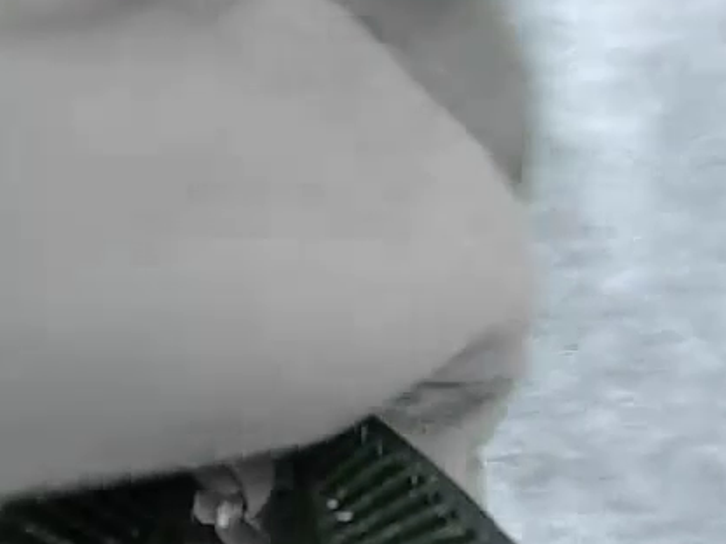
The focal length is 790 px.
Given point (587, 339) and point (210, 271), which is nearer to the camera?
point (210, 271)

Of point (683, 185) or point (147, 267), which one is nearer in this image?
point (147, 267)

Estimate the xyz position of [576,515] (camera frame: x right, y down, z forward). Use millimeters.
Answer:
(41, 47, 159)

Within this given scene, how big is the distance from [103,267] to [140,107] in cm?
2.7

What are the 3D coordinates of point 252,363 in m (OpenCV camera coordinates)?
(-0.017, 0.014, 0.122)

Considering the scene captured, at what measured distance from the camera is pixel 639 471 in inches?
6.24

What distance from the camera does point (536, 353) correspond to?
0.150 meters

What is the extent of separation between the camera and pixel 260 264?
0.123 metres

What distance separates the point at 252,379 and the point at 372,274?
0.027m

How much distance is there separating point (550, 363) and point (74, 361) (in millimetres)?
85

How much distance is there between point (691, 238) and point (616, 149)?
0.022 m

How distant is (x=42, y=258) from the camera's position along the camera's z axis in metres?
0.112

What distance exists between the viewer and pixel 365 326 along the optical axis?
0.431 feet

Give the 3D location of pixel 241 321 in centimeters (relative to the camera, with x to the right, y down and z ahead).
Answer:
(-1.9, 0.8, 12.0)

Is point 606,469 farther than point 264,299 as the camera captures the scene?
Yes

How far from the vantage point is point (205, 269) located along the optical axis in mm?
119

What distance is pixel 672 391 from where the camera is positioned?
15.5 cm

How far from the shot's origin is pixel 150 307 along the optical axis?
0.115m

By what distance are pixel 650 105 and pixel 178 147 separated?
0.080m

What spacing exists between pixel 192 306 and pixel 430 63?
83mm

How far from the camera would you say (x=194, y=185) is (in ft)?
0.400
